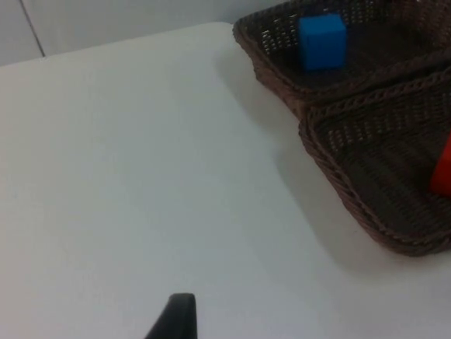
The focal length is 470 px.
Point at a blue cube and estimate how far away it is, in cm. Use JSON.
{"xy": [321, 40], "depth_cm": 58.7}
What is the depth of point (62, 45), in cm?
72.2
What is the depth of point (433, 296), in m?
0.424
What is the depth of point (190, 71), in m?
0.678
